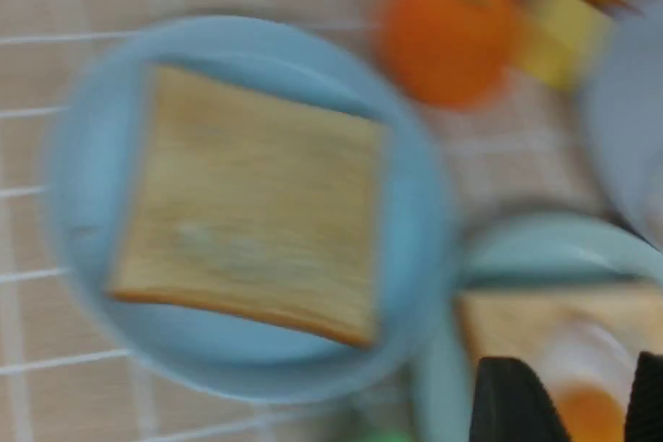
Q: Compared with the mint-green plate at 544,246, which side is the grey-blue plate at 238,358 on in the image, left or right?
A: Left
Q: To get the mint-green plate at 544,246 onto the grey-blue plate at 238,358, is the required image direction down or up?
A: Down
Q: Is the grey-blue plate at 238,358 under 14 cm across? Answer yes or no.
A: No
